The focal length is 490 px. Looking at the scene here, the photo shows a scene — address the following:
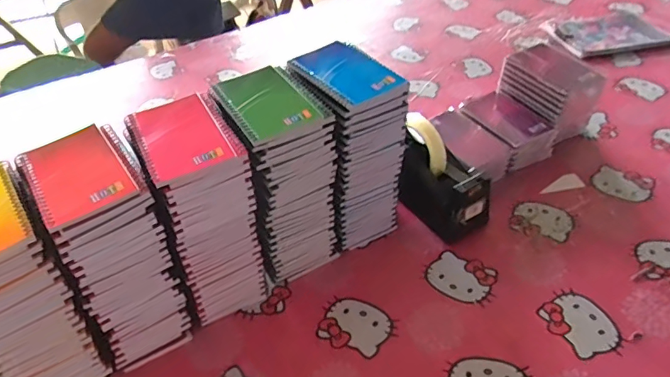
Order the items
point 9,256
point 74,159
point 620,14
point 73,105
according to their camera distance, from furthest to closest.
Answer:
point 620,14
point 73,105
point 74,159
point 9,256

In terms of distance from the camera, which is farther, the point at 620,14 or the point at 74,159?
the point at 620,14

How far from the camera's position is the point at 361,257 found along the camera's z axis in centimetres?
67.2

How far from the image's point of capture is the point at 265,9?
8.099 feet

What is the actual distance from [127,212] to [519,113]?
2.187ft

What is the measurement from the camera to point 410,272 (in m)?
0.648

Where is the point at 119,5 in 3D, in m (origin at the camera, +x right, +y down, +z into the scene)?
(-0.777, -0.661, 1.708)

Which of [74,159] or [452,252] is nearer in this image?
[74,159]

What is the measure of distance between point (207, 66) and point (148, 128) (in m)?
0.630

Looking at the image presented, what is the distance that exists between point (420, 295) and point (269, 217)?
221 mm

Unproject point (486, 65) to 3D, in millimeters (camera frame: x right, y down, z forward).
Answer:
(311, -254, 1024)

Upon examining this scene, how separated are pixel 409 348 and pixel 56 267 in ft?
1.267

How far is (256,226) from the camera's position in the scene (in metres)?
0.549

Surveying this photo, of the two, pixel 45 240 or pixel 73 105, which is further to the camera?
pixel 73 105

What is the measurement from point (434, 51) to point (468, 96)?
20.3 cm

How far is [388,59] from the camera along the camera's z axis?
3.427 ft

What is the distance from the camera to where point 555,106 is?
77.6 centimetres

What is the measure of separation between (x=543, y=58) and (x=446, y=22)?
410 mm

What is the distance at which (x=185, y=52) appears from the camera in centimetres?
114.0

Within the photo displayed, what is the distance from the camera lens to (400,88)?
559mm

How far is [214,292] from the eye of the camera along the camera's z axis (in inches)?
22.31

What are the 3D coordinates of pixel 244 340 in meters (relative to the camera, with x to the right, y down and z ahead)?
(-0.110, 0.184, 0.582)

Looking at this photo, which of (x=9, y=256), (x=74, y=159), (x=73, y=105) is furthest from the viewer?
(x=73, y=105)
